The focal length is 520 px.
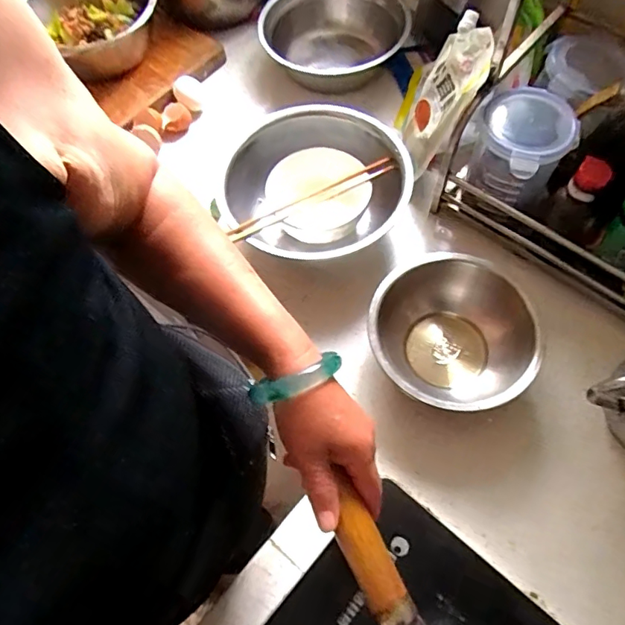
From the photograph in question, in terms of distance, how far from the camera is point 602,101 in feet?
1.73

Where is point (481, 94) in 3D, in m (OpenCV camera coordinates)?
(0.181, -0.233, 0.546)

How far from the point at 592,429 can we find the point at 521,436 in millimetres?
73

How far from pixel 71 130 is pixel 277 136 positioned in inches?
17.98

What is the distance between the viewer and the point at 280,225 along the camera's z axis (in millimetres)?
639

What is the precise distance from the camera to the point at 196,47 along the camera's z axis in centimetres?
80.9

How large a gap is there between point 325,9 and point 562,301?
1.863ft

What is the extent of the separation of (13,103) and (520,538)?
1.738 feet

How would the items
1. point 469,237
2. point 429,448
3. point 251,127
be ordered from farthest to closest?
point 251,127
point 469,237
point 429,448

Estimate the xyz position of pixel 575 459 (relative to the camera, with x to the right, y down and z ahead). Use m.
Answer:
(0.273, 0.152, 0.537)

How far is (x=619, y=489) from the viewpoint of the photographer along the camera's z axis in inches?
20.28

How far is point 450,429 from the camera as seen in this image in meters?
0.57

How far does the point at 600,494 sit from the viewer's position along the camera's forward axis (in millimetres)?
517

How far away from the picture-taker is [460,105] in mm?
592

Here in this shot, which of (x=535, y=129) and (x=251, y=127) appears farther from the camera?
(x=251, y=127)

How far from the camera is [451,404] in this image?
0.50 meters

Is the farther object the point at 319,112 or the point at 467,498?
the point at 319,112

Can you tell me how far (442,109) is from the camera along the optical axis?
628 mm

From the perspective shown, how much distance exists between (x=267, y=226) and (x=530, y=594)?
1.568 ft

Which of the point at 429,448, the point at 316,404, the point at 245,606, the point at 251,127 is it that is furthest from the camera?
the point at 251,127

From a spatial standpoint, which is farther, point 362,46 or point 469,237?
point 362,46

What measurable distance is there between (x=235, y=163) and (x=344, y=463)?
46.2cm

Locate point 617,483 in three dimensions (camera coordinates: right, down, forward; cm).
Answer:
(30.6, 17.1, 51.8)
